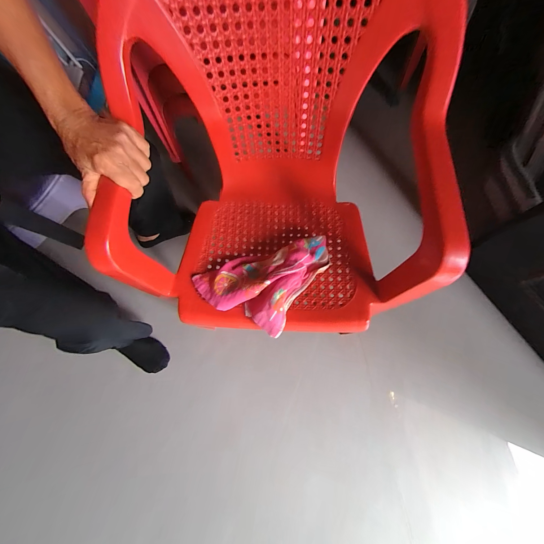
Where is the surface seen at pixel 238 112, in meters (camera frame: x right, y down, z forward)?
(-0.056, -0.269, 0.400)

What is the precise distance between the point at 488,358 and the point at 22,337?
54.87 inches

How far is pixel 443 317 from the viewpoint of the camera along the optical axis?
28.00 inches

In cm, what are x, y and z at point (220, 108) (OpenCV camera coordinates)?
(-8.5, -26.8, 38.9)

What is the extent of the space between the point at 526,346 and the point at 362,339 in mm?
429

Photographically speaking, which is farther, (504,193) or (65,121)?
(504,193)

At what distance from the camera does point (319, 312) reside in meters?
0.43

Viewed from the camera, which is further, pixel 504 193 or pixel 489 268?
pixel 504 193

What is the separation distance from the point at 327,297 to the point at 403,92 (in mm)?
988

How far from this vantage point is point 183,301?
44.0 cm

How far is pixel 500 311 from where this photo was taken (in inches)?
27.52

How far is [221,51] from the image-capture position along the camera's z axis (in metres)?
0.33

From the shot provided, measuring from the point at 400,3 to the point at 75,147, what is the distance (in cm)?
41.7

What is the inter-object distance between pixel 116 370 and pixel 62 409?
0.489 feet

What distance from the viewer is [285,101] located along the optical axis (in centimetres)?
39.0

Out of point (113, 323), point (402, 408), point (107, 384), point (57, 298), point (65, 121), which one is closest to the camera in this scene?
point (65, 121)

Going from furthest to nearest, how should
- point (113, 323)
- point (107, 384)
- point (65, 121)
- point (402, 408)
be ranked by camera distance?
point (107, 384) > point (402, 408) > point (113, 323) > point (65, 121)

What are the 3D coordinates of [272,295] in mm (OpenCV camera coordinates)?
(2, 41, 416)

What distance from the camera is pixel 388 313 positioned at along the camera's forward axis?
0.79 metres

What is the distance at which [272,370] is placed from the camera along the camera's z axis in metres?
0.80

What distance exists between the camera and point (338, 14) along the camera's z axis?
0.30m

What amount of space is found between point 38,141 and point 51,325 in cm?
39.4

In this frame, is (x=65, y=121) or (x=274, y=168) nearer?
(x=65, y=121)
